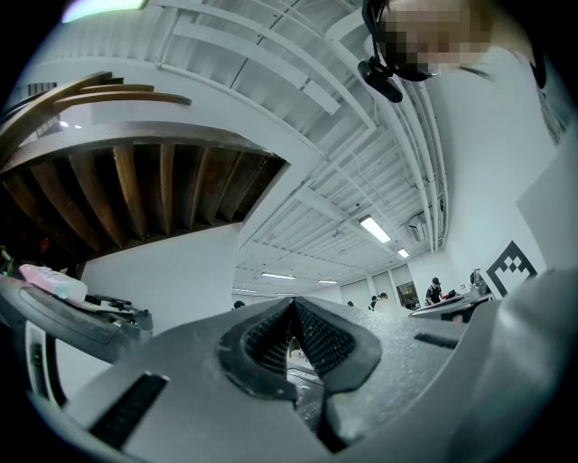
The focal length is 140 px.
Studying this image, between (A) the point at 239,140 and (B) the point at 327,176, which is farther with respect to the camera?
(B) the point at 327,176

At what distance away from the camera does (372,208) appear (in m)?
1.857

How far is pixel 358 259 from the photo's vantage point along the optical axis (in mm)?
4195

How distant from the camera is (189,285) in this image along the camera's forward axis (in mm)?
1321

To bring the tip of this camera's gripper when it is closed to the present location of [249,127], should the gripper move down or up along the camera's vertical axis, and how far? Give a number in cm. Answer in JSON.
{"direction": "up", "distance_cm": 84.2}

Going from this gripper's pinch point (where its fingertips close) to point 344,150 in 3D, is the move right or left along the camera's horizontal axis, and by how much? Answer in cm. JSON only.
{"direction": "right", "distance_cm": 44.5}

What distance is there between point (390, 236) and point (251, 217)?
3295mm

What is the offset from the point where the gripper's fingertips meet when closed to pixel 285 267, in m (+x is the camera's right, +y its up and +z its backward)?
(-0.160, -1.100, -4.020)

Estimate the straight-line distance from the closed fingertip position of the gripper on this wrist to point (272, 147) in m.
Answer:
1.209

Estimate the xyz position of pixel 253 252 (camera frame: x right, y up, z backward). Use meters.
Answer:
(-0.908, -0.554, -3.222)

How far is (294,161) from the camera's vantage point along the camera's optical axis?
1.172 m

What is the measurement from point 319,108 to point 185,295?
2.358 metres

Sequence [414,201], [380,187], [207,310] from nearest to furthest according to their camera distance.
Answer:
[207,310] → [380,187] → [414,201]

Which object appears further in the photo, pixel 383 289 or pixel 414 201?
pixel 383 289

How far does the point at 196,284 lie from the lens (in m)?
1.388

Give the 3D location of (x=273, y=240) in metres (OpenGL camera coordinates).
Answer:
(-0.377, -0.237, -2.902)

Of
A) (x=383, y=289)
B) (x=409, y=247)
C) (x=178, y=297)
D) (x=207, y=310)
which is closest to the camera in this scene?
(x=178, y=297)

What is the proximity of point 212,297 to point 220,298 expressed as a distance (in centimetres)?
11.2

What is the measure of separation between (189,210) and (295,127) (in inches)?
52.74

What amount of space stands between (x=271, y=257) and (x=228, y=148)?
293.7 centimetres

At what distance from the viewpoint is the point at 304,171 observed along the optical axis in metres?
1.267

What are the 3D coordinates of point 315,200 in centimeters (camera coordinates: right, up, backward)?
(32.6, 38.9, -174.7)

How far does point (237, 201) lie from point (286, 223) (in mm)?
1035

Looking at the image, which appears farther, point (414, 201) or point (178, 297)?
point (414, 201)

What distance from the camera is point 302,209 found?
2.110 metres

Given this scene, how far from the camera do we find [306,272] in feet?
15.456

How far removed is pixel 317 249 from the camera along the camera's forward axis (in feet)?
10.774
